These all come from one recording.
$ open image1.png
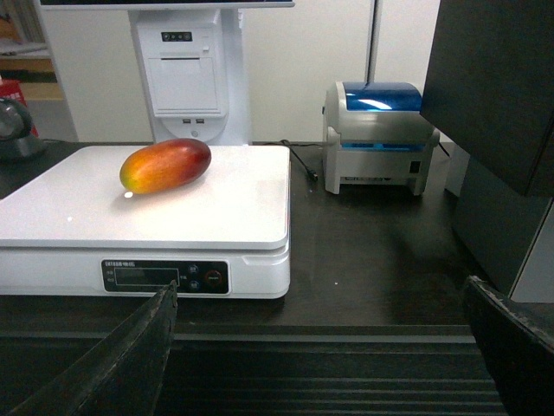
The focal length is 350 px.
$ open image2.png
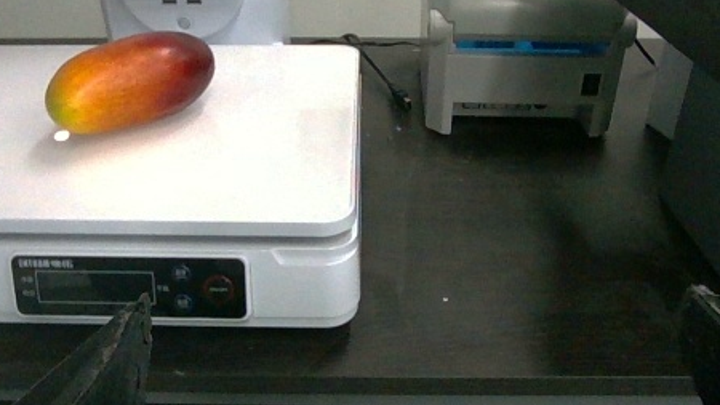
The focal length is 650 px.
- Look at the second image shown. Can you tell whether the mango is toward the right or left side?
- Left
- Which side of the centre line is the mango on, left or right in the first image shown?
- Left
